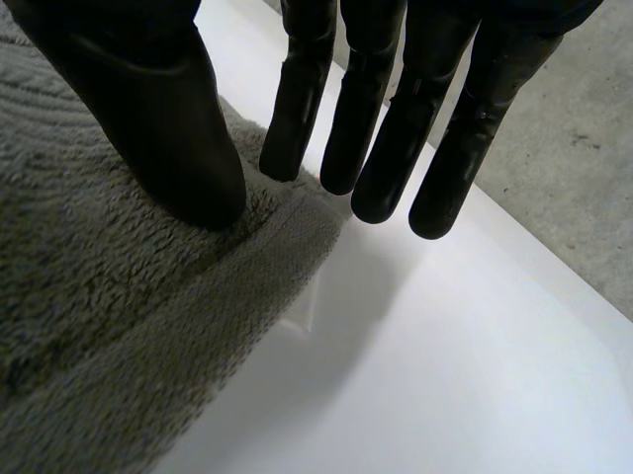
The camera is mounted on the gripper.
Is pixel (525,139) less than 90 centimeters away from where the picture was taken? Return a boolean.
True
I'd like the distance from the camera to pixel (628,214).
Close to 40.9 centimeters.
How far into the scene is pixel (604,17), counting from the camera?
Looks like 38.1 centimeters.
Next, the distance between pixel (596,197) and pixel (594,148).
Roughly 5.2 centimeters in a straight line.
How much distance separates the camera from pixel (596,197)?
It's 41.9 centimeters away.
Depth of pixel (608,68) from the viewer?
Pixel (608,68) sits about 38.9 centimeters away.
